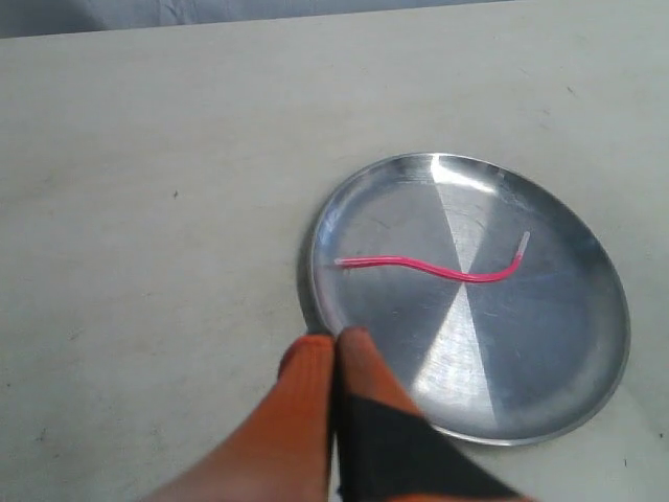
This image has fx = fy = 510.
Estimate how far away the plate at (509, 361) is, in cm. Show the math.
True span ≈ 25.9 cm
Edge pixels: (349, 179), (601, 407)
Apparent span = √((601 - 349)² + (407 - 179)²) = 340 px
Distance = focal length · true span / apparent span = 510 · 25.9 / 340 = 38.9 cm
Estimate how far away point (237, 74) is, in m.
0.541
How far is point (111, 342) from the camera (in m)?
0.358
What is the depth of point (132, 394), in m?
0.341
